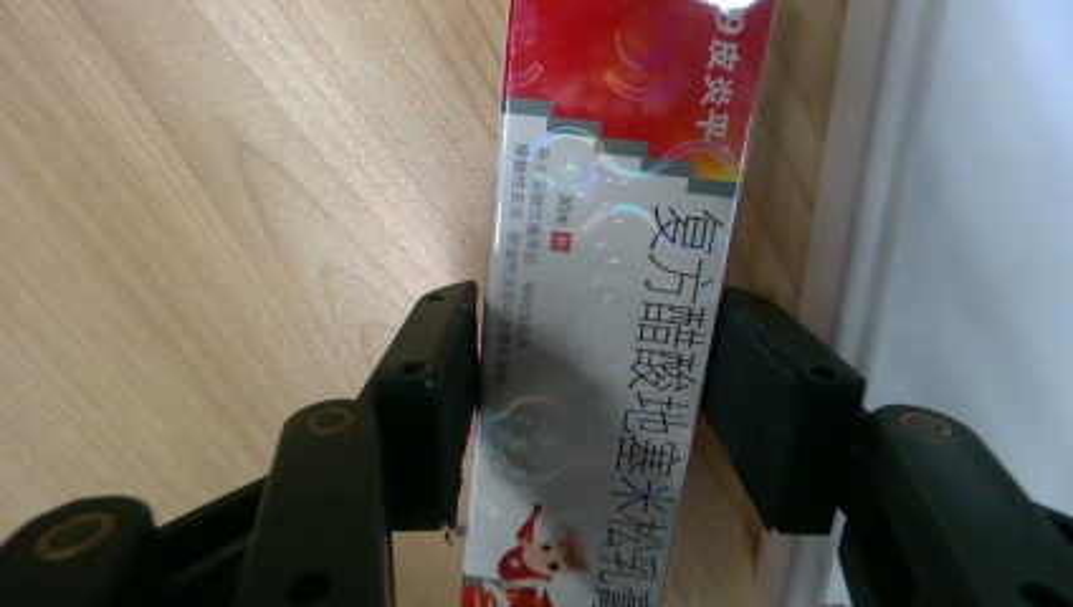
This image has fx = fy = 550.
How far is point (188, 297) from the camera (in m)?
0.123
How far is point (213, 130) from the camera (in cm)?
11.4
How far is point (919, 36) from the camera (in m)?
0.102
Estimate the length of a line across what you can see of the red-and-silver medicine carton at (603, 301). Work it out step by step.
Actual size: about 3.5 cm
Edges: (489, 292), (714, 310)
Size in pixels = sqrt((714 - 489)^2 + (310 - 292)^2) = 226 px
